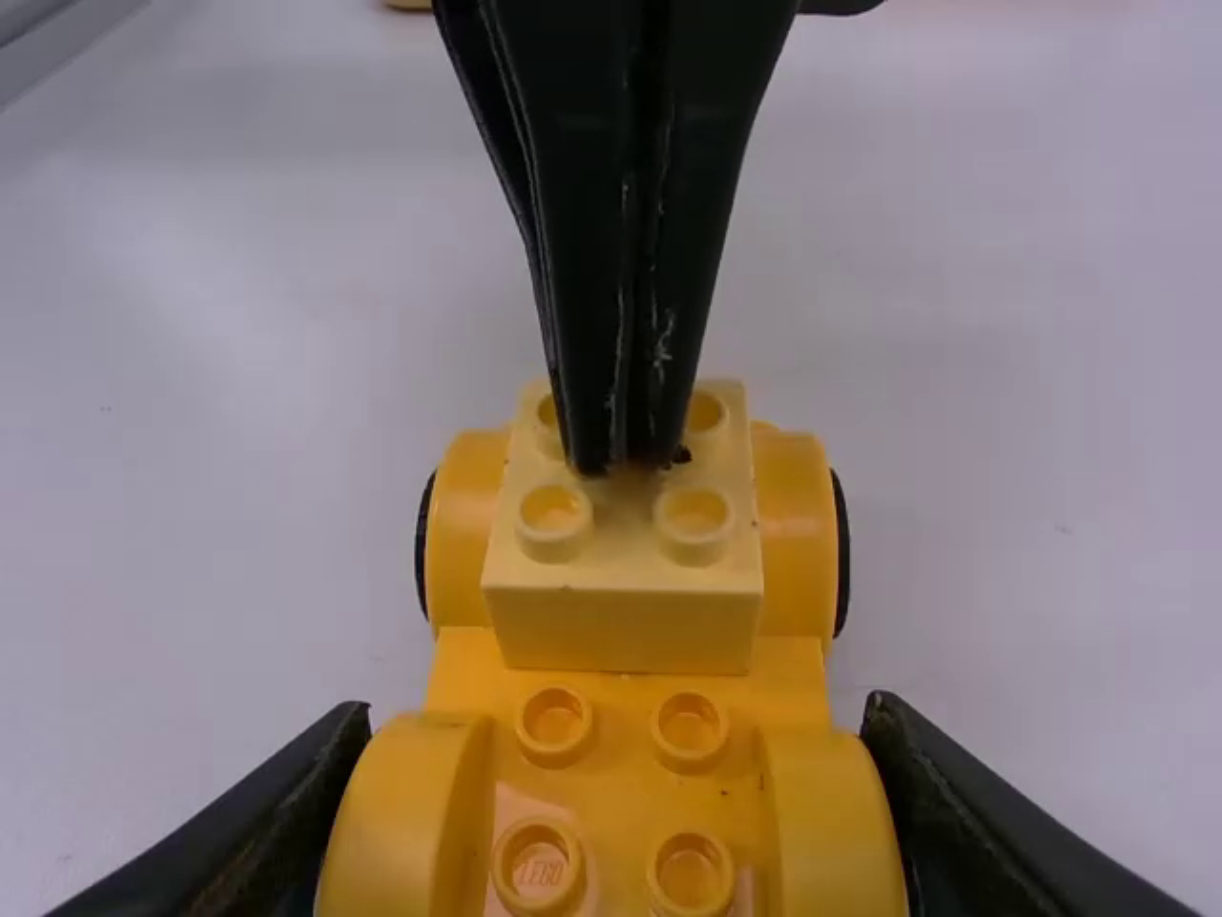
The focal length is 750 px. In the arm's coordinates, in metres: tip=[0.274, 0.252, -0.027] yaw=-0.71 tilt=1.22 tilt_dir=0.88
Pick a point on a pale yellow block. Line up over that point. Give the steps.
Pale yellow block: pixel (621, 627)
Spot straight below the gripper: (618, 742)
Offset right in the image ≈ 0.001 m
Offset up in the image ≈ 0.008 m
Image right, in the arm's axes = (cos(yaw), sin(yaw)) = (cos(-0.71), sin(-0.71)) = (0.758, -0.652)
Image up, in the arm's axes = (-sin(yaw), cos(yaw)) = (0.652, 0.758)
Move = offset right · image right + offset up · image up = 0.001 · (0.758, -0.652) + 0.008 · (0.652, 0.758) = (0.006, 0.005) m
Goal = tip + move = (0.274, 0.252) + (0.006, 0.005) = (0.280, 0.257) m
Length of the move = √(0.006² + 0.005²) = 0.008 m
Lined up before the move (within 0.02 m)? 0.008 < 0.02, so yes
